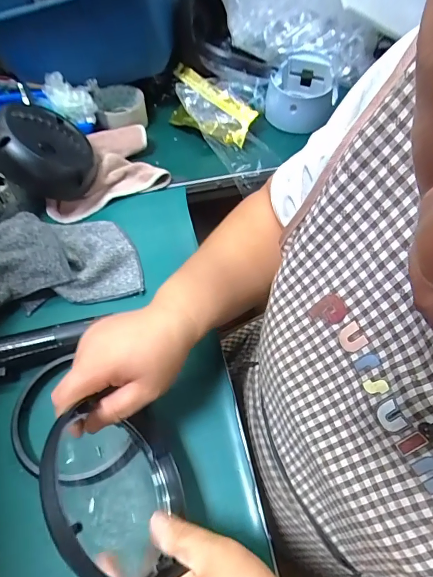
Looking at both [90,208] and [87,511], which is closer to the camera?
[87,511]

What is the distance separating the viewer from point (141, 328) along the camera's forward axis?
313mm

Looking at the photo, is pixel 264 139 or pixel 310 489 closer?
pixel 310 489

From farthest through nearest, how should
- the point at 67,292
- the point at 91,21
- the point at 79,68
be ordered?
the point at 79,68
the point at 91,21
the point at 67,292

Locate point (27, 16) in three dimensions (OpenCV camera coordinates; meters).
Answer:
(-0.254, -0.363, 0.535)

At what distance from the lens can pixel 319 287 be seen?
0.30 m

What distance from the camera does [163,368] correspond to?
0.30 m

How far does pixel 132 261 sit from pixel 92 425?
0.24m

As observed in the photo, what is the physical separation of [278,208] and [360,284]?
13.3 cm

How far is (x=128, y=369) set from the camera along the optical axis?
292 mm

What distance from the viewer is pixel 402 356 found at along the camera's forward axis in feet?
0.81

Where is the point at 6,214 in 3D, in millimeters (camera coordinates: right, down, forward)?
(-263, -92, 488)

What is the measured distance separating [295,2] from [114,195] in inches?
17.77

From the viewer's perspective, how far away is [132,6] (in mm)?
640

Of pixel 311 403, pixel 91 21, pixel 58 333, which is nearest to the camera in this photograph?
pixel 311 403

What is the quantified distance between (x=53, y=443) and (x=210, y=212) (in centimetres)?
48.0

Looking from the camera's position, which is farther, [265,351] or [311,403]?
[265,351]

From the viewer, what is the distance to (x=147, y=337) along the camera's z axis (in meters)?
0.30

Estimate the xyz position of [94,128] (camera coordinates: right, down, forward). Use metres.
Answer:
(-0.176, -0.229, 0.566)

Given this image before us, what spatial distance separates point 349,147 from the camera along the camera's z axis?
26.9 cm

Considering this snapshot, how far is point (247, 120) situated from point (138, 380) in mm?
465

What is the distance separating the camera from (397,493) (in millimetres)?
237

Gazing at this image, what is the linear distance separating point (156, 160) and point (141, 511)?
0.47 meters
